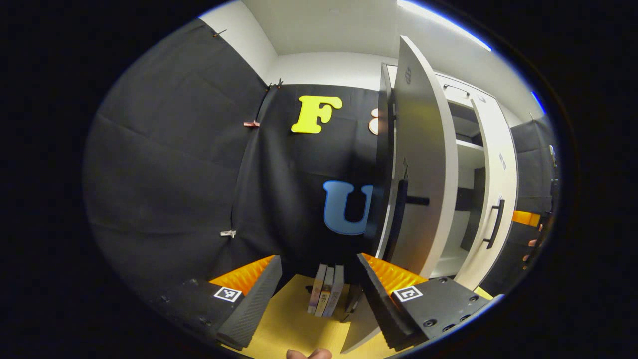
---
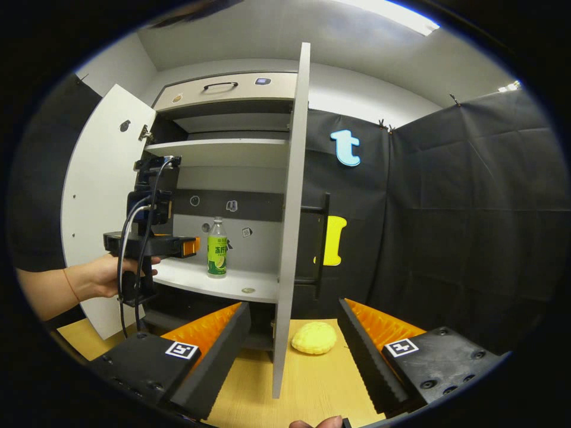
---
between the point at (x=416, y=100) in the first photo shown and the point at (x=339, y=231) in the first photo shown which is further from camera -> point at (x=339, y=231) in the first photo shown
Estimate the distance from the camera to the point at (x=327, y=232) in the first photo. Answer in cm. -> 82.5
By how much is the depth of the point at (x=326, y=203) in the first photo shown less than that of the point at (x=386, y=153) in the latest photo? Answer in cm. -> 26.2
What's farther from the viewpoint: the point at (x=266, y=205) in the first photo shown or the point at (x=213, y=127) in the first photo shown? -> point at (x=266, y=205) in the first photo shown
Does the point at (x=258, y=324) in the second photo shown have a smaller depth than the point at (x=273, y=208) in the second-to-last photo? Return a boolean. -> True
